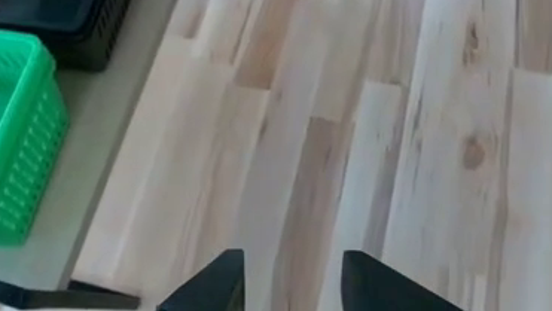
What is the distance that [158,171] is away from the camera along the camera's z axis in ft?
1.50

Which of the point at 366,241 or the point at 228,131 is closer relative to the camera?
the point at 366,241

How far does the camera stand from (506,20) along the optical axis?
513mm

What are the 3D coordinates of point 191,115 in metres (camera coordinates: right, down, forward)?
(-0.084, -0.039, 0.479)

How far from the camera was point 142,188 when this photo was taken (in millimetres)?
450

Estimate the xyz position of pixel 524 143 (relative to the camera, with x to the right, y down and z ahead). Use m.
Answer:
(0.231, -0.010, 0.458)

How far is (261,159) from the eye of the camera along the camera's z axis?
18.04 inches

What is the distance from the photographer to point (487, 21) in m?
0.51

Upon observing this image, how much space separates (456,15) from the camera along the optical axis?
20.32 inches

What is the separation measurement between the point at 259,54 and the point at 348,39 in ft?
0.30

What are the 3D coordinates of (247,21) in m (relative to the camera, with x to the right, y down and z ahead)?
(-0.031, -0.141, 0.521)

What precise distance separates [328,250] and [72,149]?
0.23 meters

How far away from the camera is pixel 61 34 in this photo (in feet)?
0.90

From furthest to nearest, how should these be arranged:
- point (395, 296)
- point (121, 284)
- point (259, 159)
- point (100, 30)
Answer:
1. point (259, 159)
2. point (121, 284)
3. point (100, 30)
4. point (395, 296)

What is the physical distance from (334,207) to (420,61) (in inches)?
6.98

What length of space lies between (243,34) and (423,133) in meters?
0.21

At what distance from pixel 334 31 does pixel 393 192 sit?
0.18 meters

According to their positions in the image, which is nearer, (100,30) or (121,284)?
(100,30)

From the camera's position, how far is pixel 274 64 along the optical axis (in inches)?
19.63

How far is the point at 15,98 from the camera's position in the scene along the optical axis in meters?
0.24

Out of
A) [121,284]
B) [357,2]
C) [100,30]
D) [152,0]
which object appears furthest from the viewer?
[357,2]

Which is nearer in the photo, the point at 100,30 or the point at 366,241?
the point at 100,30

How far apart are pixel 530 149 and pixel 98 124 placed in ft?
1.25
